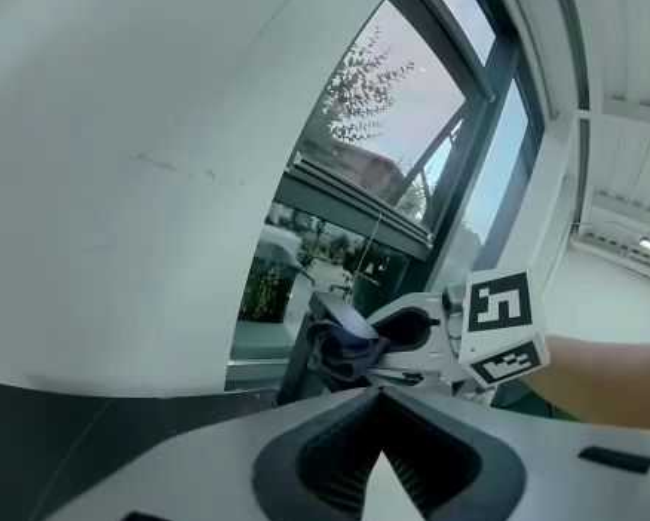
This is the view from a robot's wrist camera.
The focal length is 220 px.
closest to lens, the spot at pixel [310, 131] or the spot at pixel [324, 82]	spot at pixel [324, 82]
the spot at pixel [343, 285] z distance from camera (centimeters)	92.7
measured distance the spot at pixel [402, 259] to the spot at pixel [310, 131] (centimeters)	68.3
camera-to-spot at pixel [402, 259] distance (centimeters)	100.5
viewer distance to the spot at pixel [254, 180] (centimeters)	25.7
